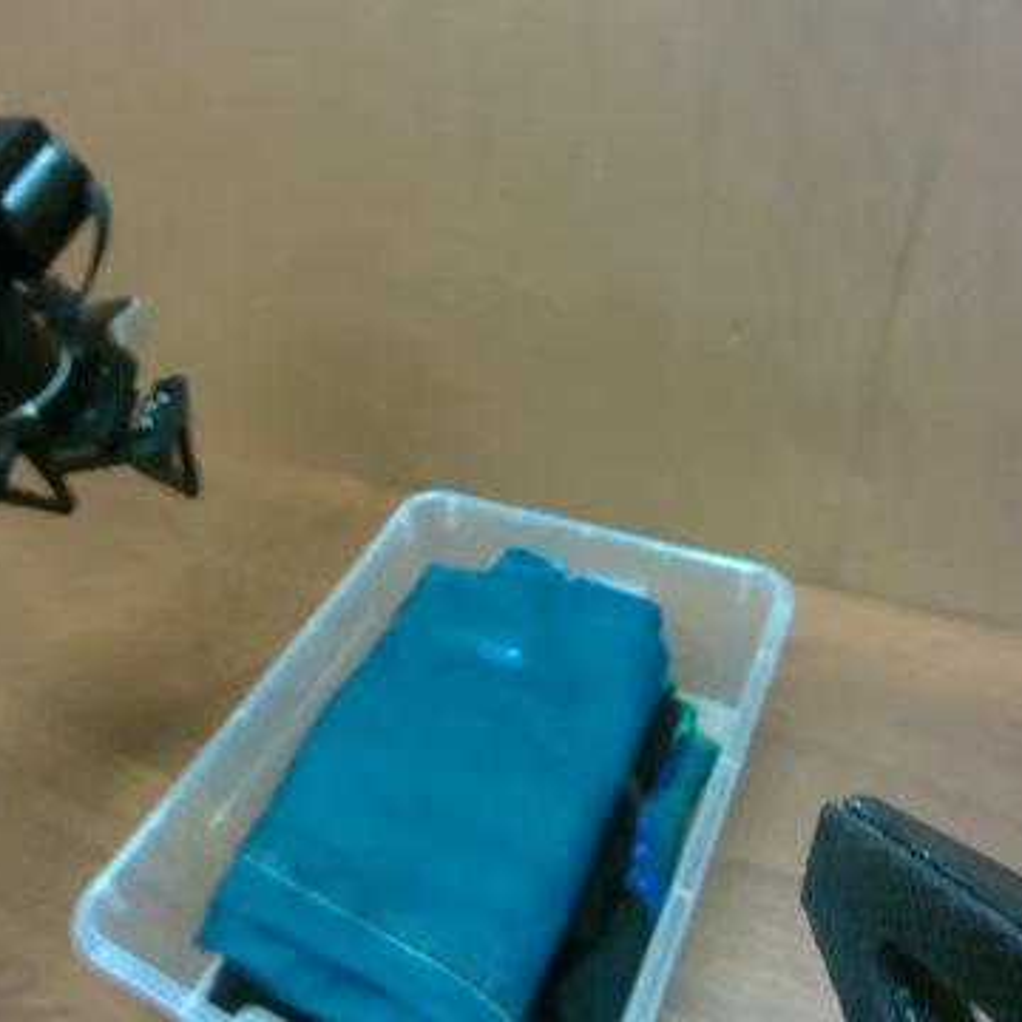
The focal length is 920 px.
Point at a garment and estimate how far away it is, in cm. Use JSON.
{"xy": [390, 907], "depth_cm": 46.1}
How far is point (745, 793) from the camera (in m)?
0.612
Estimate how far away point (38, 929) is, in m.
0.620
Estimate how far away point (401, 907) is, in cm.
46.0
